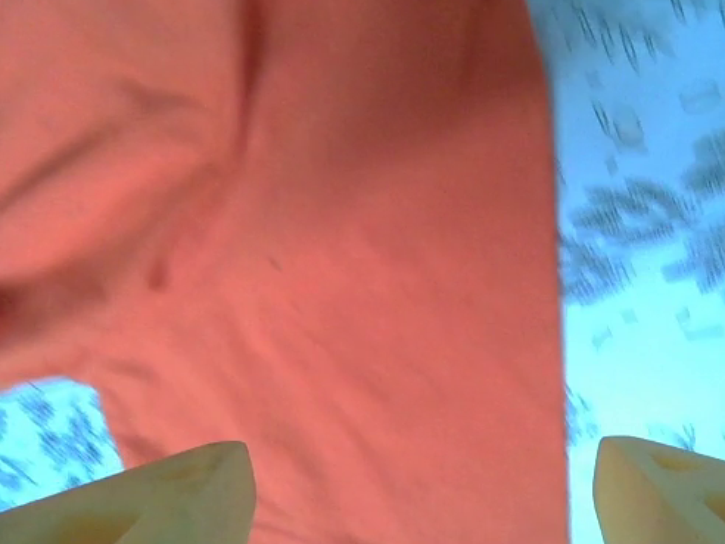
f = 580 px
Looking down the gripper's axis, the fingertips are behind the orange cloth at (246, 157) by 10.1 cm.
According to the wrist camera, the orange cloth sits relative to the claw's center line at 2.2 cm up.
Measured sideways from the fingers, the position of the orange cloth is 5.2 cm left.
